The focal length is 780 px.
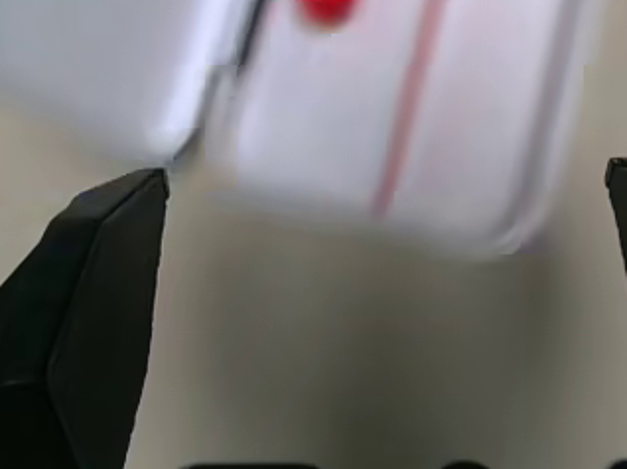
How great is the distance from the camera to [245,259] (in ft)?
0.659

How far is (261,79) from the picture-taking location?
0.204 meters

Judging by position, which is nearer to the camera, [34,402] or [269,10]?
[34,402]

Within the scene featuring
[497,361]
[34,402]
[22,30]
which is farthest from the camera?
[497,361]

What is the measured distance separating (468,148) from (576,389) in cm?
6.2

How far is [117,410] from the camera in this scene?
102 mm

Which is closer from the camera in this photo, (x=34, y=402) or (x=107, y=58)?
(x=34, y=402)

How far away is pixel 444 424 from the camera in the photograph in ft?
0.609

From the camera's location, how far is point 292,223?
19.9 cm

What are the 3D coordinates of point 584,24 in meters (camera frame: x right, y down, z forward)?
(0.067, -0.052, 0.188)

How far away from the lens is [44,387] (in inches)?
3.20

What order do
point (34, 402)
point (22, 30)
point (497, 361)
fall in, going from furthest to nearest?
point (497, 361) > point (22, 30) > point (34, 402)

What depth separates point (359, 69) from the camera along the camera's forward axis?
199mm

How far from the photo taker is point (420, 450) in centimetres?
18.6

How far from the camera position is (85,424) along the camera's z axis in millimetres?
92

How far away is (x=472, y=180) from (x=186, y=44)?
7.9 cm

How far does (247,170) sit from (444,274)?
2.24 inches

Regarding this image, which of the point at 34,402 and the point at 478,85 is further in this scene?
the point at 478,85

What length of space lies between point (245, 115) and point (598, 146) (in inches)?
3.52

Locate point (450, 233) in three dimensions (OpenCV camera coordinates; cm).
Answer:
(3.3, -0.1, 19.0)

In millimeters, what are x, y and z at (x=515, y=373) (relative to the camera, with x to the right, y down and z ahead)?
(47, 32, 184)

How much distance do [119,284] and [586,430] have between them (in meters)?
0.120

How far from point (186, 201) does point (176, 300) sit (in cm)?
2.6
